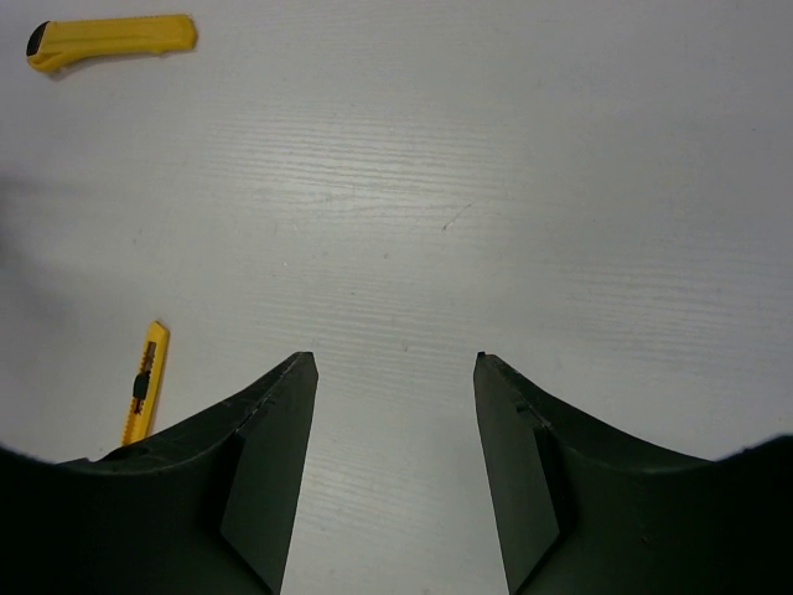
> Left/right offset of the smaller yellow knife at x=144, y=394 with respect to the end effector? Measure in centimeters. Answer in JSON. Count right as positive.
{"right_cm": -15.6}
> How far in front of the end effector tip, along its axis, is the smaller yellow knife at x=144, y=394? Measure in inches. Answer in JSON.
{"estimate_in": 2.7}
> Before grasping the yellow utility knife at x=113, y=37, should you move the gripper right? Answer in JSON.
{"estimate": false}
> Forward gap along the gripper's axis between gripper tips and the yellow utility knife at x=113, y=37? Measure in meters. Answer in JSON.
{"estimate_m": 0.254}
